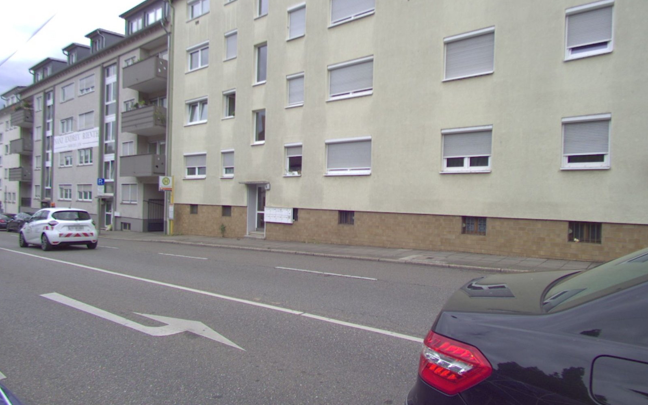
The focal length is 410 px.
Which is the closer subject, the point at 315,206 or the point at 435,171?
the point at 435,171

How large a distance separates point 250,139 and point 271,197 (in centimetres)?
311

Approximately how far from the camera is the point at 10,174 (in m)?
41.4

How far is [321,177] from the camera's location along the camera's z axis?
16.3 metres

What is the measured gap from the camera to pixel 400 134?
1404 centimetres

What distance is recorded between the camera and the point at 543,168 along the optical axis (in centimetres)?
1118

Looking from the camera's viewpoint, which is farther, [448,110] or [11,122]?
[11,122]

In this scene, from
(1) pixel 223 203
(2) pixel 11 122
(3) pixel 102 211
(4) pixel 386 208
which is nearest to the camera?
(4) pixel 386 208

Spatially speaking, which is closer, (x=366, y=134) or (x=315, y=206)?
(x=366, y=134)

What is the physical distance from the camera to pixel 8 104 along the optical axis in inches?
1910

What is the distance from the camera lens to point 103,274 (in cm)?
896

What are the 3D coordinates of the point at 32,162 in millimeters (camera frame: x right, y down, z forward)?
(-28514, -3777, 39989)

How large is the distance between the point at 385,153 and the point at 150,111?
1547 cm

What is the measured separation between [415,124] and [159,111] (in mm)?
16388

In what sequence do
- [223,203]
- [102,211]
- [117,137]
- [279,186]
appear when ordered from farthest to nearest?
[102,211] > [117,137] > [223,203] > [279,186]

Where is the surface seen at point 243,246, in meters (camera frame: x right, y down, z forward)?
(-3.34, 1.78, 16.98)

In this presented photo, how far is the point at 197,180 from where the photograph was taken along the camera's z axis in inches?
860

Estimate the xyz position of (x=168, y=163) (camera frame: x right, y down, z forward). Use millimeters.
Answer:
(-9024, -2204, 23683)

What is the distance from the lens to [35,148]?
131 feet

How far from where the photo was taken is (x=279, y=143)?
1789cm

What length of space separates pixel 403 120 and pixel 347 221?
4.27m

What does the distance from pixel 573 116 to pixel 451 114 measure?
341cm

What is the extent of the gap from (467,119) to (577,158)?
321 cm
